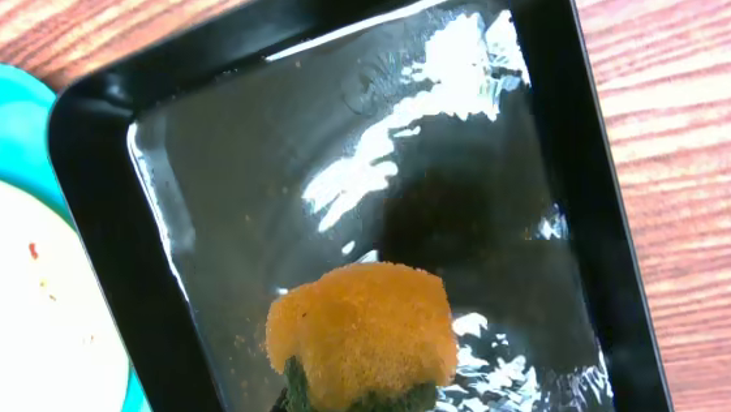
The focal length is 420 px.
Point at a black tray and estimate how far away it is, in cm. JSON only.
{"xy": [241, 187], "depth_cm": 19.0}
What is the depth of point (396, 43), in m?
0.17
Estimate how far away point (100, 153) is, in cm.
18.3
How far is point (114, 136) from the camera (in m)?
0.19
